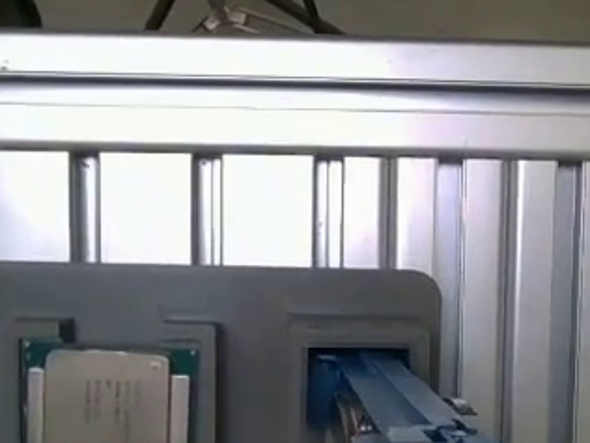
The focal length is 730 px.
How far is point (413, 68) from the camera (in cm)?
23.8
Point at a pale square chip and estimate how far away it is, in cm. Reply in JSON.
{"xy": [103, 395], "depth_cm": 21.9}
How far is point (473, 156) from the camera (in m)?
0.243
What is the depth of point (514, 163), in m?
0.244
